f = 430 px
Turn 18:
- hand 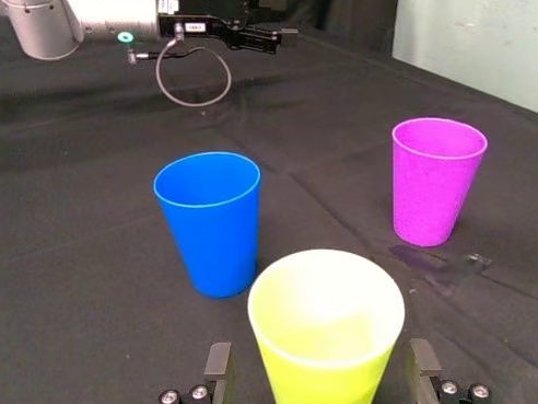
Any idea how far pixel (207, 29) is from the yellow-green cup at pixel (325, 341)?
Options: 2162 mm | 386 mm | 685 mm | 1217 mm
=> 386 mm
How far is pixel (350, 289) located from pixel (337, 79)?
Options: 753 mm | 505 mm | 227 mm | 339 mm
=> 505 mm
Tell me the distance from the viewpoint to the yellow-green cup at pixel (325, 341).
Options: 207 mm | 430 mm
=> 207 mm
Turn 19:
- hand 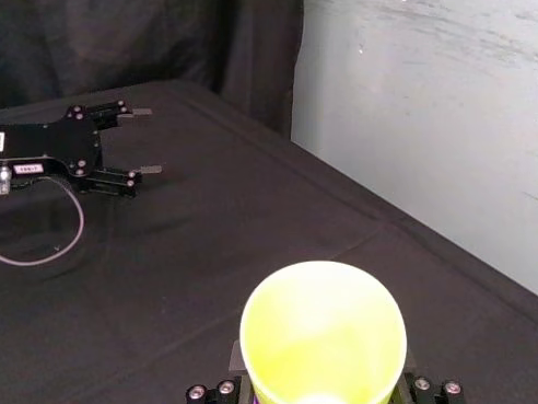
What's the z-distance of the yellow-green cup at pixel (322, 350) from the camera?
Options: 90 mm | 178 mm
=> 178 mm
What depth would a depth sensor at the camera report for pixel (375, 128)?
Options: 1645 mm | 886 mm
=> 886 mm
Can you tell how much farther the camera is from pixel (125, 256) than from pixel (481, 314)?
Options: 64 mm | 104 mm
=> 64 mm
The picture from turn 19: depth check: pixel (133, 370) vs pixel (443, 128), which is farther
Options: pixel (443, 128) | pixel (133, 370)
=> pixel (443, 128)
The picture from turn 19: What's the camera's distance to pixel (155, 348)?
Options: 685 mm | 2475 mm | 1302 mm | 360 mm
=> 360 mm
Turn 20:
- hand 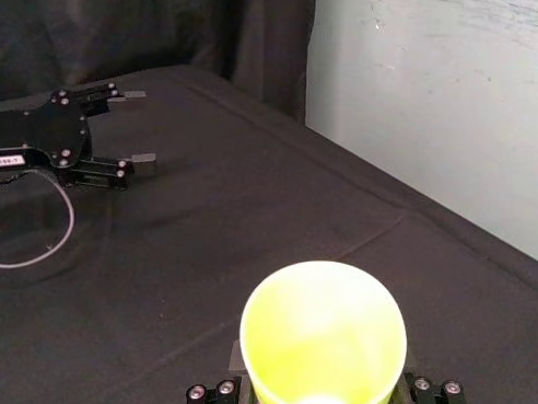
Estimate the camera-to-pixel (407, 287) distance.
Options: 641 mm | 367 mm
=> 367 mm
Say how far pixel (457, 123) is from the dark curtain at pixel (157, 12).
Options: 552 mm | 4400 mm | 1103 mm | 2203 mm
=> 552 mm
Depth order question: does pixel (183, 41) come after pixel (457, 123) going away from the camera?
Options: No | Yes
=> Yes
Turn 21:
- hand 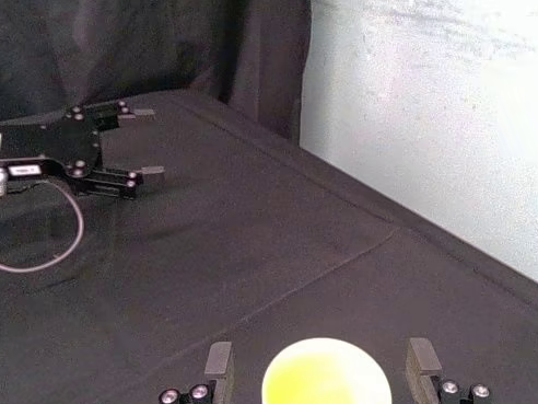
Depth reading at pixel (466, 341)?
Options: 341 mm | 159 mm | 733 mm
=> 341 mm
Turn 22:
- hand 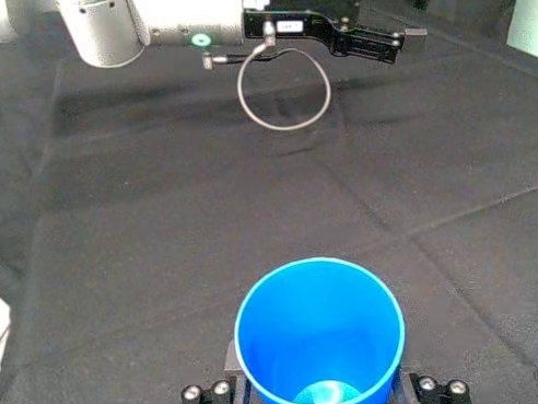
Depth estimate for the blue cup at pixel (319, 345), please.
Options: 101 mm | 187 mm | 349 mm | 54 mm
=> 187 mm
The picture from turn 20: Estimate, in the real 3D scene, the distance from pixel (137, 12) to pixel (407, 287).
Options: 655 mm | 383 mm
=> 655 mm
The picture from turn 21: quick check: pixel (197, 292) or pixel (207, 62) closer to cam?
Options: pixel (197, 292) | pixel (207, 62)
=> pixel (197, 292)
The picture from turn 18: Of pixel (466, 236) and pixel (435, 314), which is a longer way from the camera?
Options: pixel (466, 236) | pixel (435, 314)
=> pixel (466, 236)
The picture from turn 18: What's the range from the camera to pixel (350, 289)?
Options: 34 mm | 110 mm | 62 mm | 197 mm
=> 197 mm
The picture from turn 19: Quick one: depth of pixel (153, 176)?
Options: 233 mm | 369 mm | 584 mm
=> 584 mm
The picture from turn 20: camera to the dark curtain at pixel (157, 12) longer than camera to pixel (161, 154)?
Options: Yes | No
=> Yes
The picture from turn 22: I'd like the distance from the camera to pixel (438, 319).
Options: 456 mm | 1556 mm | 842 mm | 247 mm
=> 247 mm
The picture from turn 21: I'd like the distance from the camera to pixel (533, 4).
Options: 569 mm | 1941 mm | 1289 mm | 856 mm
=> 569 mm
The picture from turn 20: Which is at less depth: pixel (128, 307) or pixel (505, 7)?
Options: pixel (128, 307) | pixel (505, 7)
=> pixel (128, 307)
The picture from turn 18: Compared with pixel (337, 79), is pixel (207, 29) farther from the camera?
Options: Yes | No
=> No
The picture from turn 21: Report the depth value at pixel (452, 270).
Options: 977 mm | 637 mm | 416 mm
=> 416 mm
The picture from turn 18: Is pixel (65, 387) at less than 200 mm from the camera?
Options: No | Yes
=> No
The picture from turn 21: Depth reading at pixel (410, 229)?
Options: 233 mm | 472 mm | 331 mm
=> 472 mm
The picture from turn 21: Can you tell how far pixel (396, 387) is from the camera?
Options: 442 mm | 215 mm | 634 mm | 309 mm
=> 309 mm
